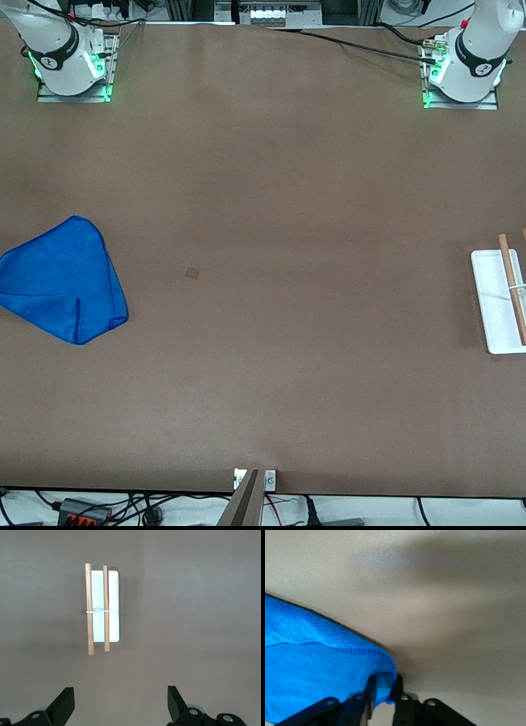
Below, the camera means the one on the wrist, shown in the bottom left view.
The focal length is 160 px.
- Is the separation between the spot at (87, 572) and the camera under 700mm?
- yes
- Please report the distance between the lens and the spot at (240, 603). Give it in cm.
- 55.8cm
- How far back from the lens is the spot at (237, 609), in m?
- 0.562m
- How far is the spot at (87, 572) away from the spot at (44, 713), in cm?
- 34.5cm
